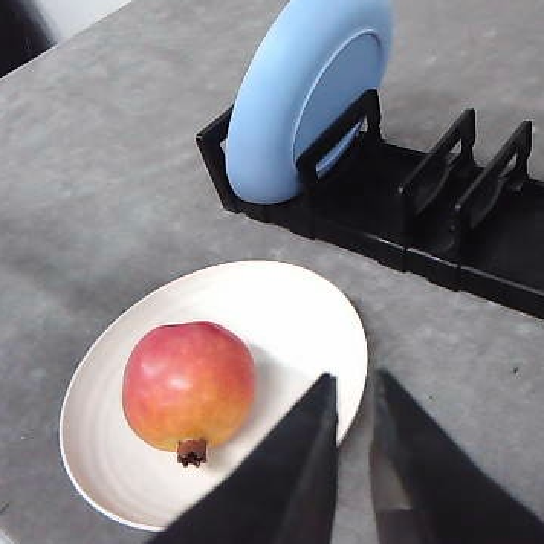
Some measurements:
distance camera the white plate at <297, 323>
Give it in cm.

48.3

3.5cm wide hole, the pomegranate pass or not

No

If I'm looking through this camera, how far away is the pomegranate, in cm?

39.7

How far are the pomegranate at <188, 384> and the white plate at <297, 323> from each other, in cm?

10.5

